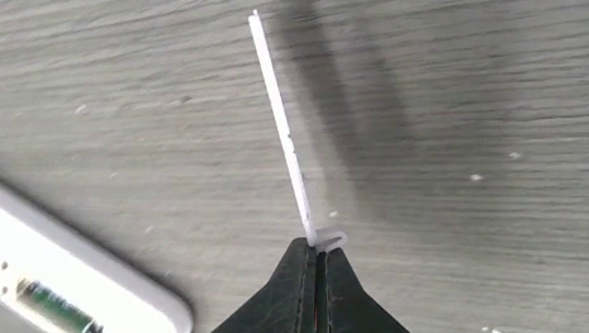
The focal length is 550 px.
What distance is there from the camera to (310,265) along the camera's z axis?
4.81 inches

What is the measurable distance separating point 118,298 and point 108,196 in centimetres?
3.8

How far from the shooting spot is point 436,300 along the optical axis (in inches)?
6.35

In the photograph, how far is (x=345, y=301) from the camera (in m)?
0.098

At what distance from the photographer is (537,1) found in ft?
0.396

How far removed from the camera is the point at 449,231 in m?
0.151

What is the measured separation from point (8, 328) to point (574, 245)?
27.1cm

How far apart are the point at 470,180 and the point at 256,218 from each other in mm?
72

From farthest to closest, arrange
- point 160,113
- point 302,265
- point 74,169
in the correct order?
point 74,169, point 160,113, point 302,265

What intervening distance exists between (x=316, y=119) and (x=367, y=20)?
0.032 meters

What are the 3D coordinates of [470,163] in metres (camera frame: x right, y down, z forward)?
(0.046, -0.001, 0.141)

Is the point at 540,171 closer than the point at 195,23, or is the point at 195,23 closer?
the point at 540,171

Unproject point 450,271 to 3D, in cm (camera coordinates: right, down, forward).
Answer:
(4.5, 3.1, 15.5)

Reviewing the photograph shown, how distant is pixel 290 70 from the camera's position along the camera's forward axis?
0.156m

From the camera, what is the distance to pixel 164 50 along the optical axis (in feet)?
0.567

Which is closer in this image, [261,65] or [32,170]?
[261,65]

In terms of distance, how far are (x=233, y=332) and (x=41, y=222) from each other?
16.5 cm

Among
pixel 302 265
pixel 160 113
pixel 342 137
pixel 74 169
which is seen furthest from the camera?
pixel 74 169

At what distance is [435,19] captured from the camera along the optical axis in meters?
0.132

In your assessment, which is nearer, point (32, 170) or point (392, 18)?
point (392, 18)

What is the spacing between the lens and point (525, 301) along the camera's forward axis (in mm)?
148

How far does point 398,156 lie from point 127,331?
122 millimetres

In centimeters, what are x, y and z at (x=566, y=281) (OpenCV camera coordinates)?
(7.3, 3.1, 14.0)
